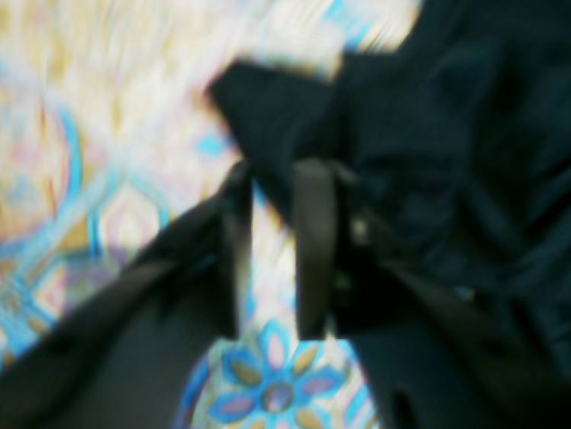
Range to the surface at 326,347, in cm? Format: JSON Answer: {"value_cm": 21.0}
Report the depth difference of the surface at 543,284 with respect to the surface at 41,19. (Unit: cm) Format: JSON Answer: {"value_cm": 3.4}
Camera distance of the surface at 279,176, in cm? Format: JSON Answer: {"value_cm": 20.2}
